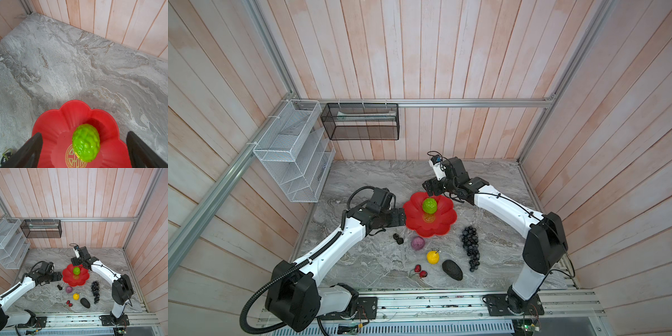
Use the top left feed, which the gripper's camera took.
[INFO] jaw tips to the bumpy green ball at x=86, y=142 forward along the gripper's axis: 6.5 cm
